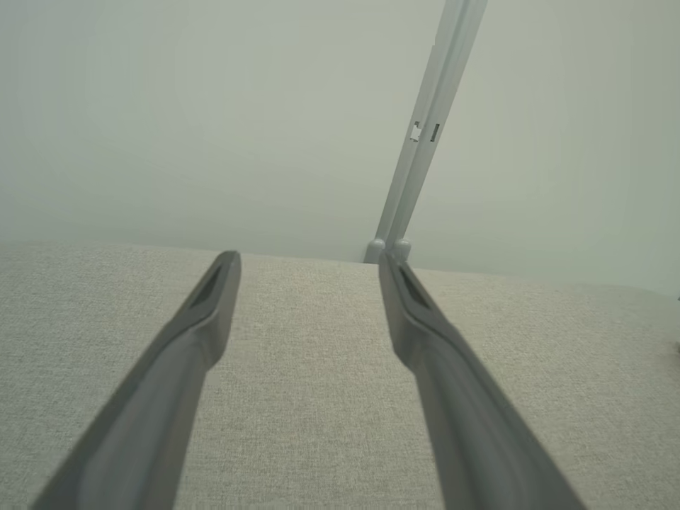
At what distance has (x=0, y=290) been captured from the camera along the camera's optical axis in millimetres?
272

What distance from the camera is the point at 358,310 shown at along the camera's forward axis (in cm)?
35.6

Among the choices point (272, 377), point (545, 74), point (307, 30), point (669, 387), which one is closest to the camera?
point (272, 377)

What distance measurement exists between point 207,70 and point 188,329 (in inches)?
20.84

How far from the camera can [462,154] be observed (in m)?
0.672

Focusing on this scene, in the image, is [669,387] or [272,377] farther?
[669,387]

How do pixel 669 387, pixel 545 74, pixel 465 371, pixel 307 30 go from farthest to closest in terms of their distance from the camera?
pixel 545 74
pixel 307 30
pixel 669 387
pixel 465 371

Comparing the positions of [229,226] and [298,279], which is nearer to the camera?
[298,279]

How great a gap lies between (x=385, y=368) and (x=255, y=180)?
441 millimetres

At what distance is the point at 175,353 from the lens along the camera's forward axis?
2.83 inches

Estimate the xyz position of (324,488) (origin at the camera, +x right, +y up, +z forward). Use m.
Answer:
(-0.009, -0.142, 0.211)

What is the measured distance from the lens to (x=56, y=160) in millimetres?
519

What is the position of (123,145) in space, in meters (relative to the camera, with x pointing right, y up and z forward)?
(-0.359, 0.183, 0.531)

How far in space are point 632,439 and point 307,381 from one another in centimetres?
27.0

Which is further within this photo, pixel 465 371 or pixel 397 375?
pixel 397 375

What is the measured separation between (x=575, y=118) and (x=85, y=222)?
0.932 metres

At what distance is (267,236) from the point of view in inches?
27.33

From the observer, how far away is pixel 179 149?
0.559 meters

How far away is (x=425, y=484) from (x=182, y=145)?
0.566 m

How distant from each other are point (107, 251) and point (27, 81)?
0.334 metres

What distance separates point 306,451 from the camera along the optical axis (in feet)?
0.742

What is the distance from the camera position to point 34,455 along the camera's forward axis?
0.180 metres

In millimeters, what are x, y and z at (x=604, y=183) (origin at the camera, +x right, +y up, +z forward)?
(552, 150, 771)
